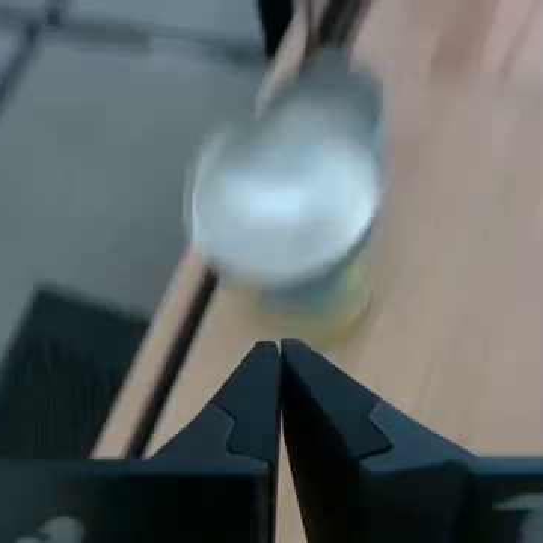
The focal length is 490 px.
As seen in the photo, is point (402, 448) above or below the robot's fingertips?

Point (402, 448) appears below the robot's fingertips in the photo.

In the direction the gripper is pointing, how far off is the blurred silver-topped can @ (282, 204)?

About 55mm, forward only.

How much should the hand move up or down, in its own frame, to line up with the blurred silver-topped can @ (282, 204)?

It's 24mm up in the gripper's frame.

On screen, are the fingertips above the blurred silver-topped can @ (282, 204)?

Nope.

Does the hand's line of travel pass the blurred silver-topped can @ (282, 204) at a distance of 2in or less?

yep

